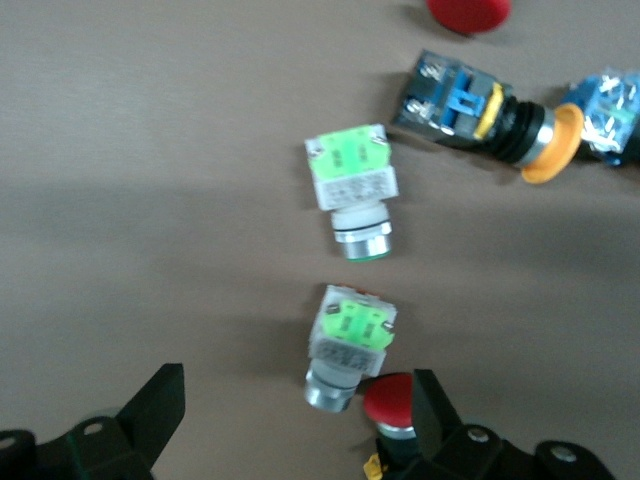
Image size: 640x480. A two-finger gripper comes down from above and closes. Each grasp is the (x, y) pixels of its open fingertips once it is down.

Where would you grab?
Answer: [[298, 207], [409, 183]]

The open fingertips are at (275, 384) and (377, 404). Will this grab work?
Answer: No

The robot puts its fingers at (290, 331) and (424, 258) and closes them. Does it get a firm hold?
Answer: No

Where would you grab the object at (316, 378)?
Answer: [[291, 329], [394, 356]]

